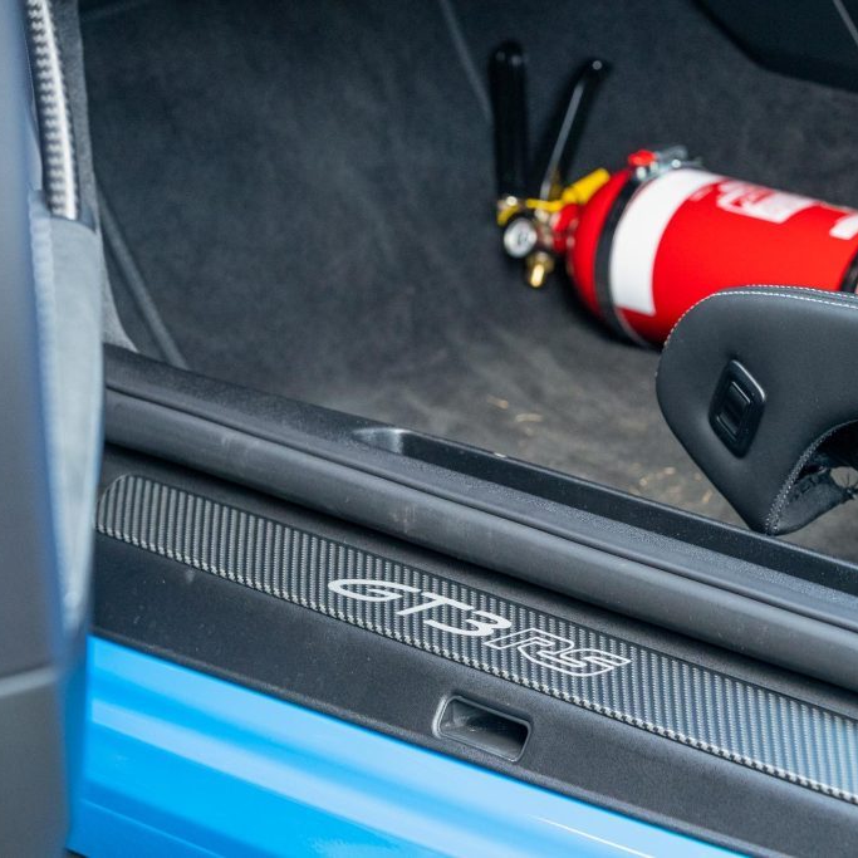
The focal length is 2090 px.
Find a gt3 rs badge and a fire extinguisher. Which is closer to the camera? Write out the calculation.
Gt3 rs badge: at (483, 627), depth ≈ 98.7 cm
Fire extinguisher: at (687, 224), depth ≈ 159.5 cm
Depths: 98.7 < 159.5
Closer: gt3 rs badge
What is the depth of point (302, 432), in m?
1.06
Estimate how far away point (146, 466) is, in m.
1.10
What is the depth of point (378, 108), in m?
1.72
